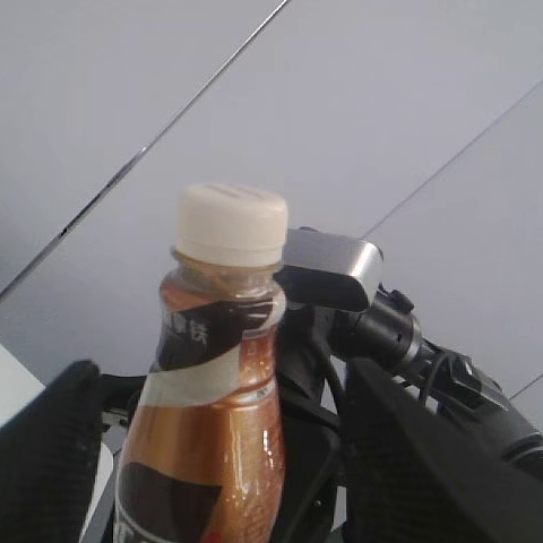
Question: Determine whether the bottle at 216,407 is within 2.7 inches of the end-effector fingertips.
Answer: Yes.

